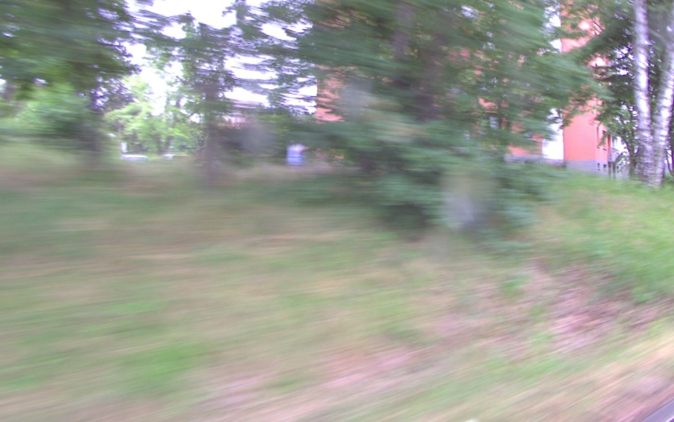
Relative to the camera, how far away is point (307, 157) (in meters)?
7.26

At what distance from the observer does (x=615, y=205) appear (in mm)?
9369

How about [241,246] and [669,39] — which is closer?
[241,246]

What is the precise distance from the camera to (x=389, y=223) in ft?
21.7

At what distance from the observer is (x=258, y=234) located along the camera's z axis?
5713 millimetres

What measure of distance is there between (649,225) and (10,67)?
9.10 m

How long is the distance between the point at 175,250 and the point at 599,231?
5.73m

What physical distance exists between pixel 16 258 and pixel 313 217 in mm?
2907

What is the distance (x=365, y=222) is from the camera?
6.42m

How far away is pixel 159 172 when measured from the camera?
8985 millimetres

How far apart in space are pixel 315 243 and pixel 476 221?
2.63 metres

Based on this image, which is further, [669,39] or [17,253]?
[669,39]

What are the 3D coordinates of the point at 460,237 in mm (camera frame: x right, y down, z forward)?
(1587, 327, 6560)

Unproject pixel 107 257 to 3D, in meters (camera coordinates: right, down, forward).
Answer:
(-1.98, 0.38, 4.85)

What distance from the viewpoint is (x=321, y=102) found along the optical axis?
10972 millimetres

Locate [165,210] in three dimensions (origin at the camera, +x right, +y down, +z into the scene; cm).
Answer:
(-186, -2, 597)

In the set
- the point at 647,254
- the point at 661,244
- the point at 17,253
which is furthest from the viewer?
the point at 661,244

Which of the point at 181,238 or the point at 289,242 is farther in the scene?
the point at 289,242

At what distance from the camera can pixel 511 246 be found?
6343 mm

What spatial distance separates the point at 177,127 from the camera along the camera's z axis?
45.0m

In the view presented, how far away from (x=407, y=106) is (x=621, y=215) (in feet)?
14.2

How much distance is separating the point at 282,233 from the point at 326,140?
1.15 meters

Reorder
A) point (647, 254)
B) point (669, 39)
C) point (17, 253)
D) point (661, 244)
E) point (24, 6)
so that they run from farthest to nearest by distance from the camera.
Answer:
point (669, 39)
point (661, 244)
point (647, 254)
point (24, 6)
point (17, 253)
